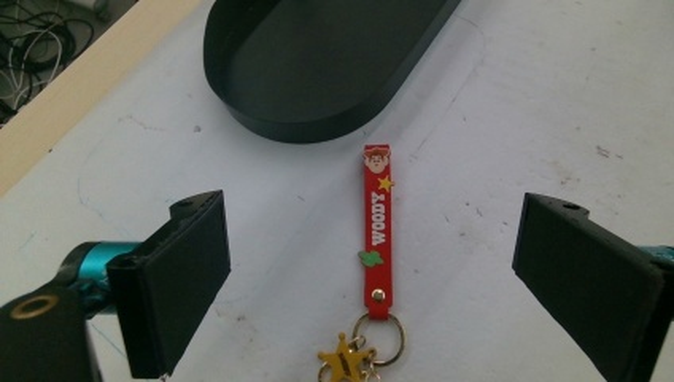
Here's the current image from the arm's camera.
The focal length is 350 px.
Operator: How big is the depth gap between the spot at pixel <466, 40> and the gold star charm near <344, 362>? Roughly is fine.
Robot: 8 cm.
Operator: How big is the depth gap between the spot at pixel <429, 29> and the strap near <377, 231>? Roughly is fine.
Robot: 3 cm.
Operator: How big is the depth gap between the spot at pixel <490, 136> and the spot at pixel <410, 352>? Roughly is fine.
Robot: 4 cm.
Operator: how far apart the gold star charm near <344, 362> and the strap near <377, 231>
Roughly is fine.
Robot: 8 cm.
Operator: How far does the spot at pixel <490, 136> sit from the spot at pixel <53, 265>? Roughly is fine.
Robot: 31 cm.
